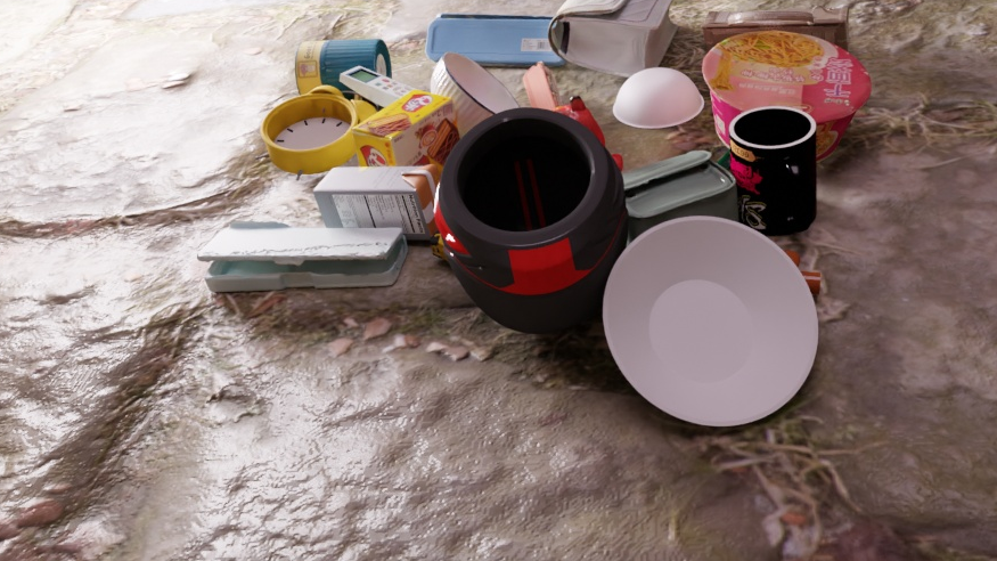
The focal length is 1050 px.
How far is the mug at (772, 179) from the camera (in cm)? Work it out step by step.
Opposite edges: (772, 106), (772, 236)
Actual span ≈ 12.4 cm
Span in pixels = 236 - 106 = 130 px
Distance from the camera = focal length * actual span / span in pixels = 1050 * 12.4 / 130 = 100.2 cm
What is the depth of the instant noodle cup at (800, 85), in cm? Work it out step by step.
Opposite edges: (704, 81), (871, 81)
Actual span ≈ 18.0 cm
Span in pixels = 871 - 704 = 167 px
Distance from the camera = focal length * actual span / span in pixels = 1050 * 18.0 / 167 = 113.2 cm
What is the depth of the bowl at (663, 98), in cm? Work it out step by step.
Opposite edges: (614, 101), (704, 101)
Actual span ≈ 10.9 cm
Span in pixels = 704 - 614 = 90 px
Distance from the camera = focal length * actual span / span in pixels = 1050 * 10.9 / 90 = 127.2 cm
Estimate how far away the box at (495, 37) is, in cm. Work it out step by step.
Opposite edges: (425, 54), (560, 57)
Actual span ≈ 18.6 cm
Span in pixels = sqrt((560 - 425)^2 + (57 - 54)^2) = 135 px
Distance from the camera = focal length * actual span / span in pixels = 1050 * 18.6 / 135 = 144.7 cm
